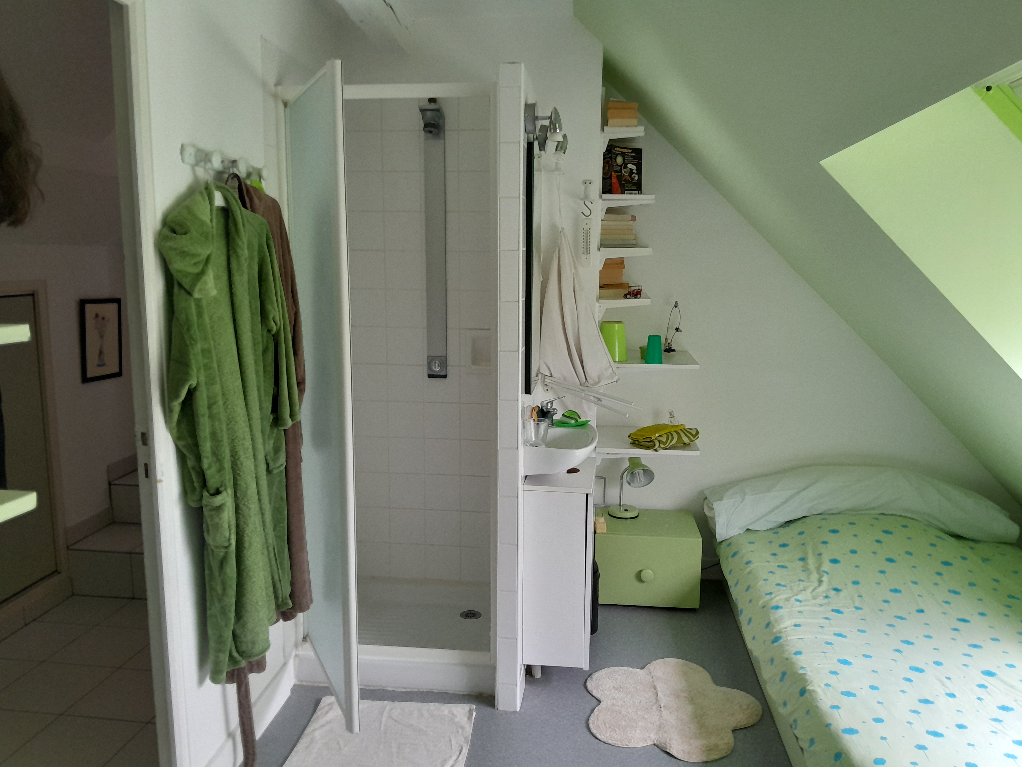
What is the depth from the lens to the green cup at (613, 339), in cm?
308.3
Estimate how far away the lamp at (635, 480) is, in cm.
341.3
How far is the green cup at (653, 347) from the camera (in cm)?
302.0
